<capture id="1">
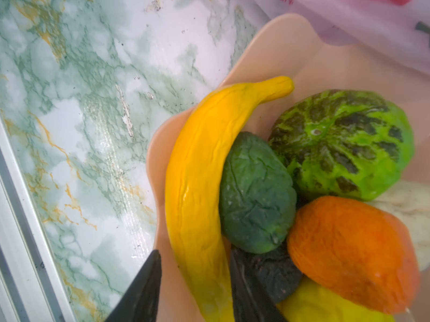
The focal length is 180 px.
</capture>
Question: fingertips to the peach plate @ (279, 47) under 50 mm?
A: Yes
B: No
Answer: B

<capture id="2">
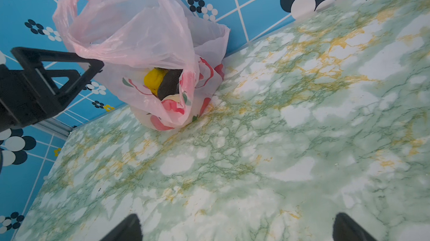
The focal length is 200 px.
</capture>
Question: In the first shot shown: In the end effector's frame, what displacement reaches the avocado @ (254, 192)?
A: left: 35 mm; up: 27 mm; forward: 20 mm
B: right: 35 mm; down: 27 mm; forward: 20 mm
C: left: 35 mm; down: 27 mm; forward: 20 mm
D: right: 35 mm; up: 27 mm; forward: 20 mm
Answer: D

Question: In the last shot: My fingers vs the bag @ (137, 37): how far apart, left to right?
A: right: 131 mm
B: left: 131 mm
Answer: B

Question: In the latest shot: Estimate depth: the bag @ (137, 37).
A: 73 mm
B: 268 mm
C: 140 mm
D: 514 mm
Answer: B

